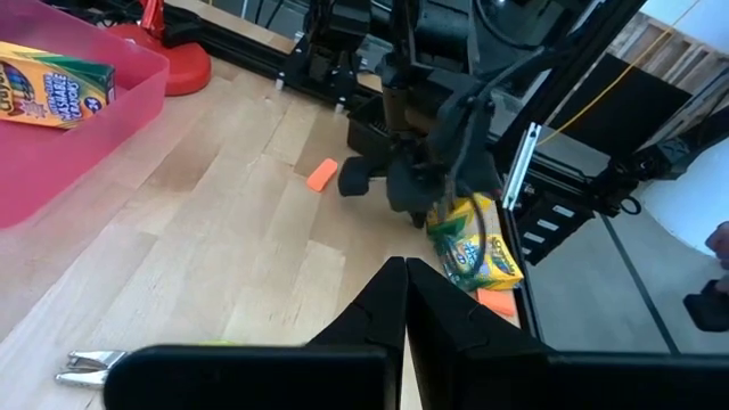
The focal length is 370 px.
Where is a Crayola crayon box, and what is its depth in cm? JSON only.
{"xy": [57, 87], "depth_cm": 36.9}
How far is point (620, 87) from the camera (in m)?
2.999
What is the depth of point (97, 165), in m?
0.387
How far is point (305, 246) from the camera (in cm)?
41.8
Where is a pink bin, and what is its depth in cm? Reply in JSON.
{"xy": [49, 155], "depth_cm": 31.4}
